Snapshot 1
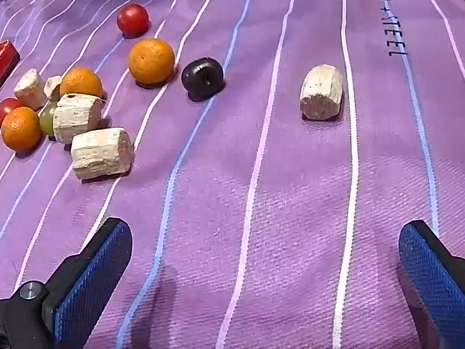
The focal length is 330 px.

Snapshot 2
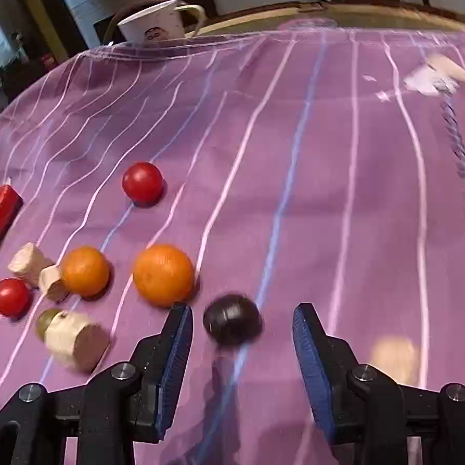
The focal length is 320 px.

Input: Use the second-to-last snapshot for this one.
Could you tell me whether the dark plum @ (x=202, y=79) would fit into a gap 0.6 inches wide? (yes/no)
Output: no
